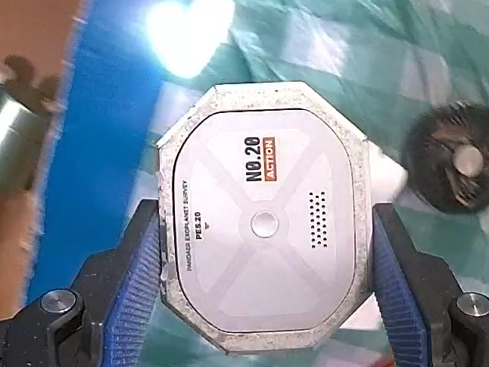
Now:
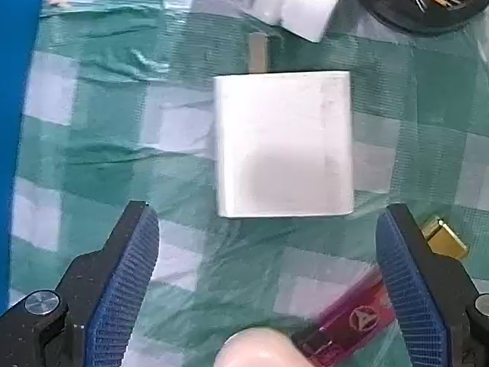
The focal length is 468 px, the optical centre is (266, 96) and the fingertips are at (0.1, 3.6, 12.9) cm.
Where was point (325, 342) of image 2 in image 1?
out of view
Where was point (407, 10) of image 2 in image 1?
[439, 197]
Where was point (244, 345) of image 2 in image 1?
out of view
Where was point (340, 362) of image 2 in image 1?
out of view
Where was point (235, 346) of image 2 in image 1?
out of view
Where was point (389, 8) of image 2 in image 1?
[427, 192]
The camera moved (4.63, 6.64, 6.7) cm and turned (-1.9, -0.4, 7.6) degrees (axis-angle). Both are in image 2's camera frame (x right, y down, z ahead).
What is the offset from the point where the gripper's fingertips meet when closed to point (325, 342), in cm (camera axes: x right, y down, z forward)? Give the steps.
Same point in image 1: out of view, so can't triangulate
Depth by eye: about 17.2 cm
Right of the camera: about 2.4 cm
Down from the camera: about 10.1 cm
Offset = (right, down, depth) - fingertips = (2.4, 10.1, 17.2) - (0.1, 3.6, 12.9) = (2.3, 6.5, 4.3) cm
Between the fingers? no
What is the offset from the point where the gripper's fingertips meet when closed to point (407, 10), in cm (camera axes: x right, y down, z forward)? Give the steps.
Same point in image 1: (439, 197)
Lens distortion: too large to triangulate
Depth by eye: about 15.9 cm
Right of the camera: about 5.0 cm
Down from the camera: about -3.0 cm
Offset = (right, down, depth) - fingertips = (5.0, -3.0, 15.9) - (0.1, 3.6, 12.9) = (4.9, -6.6, 3.0) cm
Between the fingers? no
